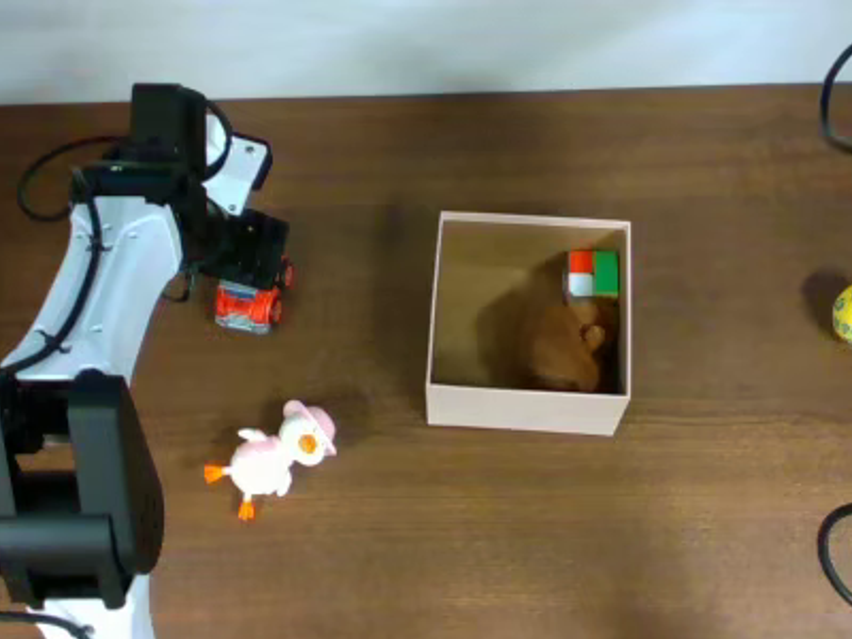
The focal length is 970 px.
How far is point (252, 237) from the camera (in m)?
0.86
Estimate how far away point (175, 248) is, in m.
0.67
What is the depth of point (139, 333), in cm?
61.9
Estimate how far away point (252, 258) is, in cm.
85.5
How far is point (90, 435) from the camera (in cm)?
52.1
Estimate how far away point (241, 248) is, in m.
0.86
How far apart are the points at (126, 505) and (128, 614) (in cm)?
8.7
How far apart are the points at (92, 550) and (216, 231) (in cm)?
34.1
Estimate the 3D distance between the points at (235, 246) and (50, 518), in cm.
37.4
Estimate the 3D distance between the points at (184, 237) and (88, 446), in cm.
22.2
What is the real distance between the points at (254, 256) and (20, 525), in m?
0.37
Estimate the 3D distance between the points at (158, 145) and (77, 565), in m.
0.34
